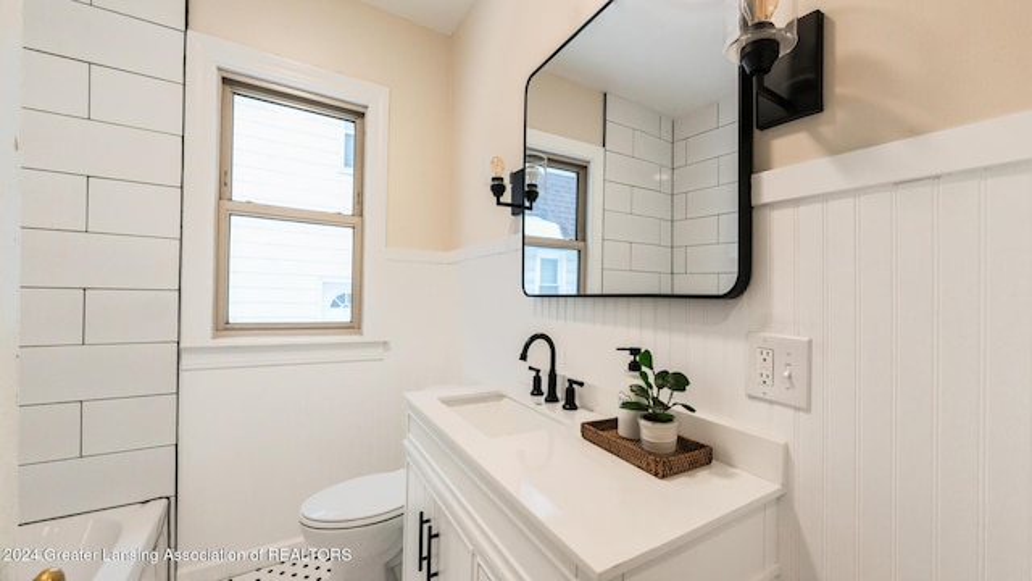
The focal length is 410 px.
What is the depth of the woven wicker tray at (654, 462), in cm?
84.5
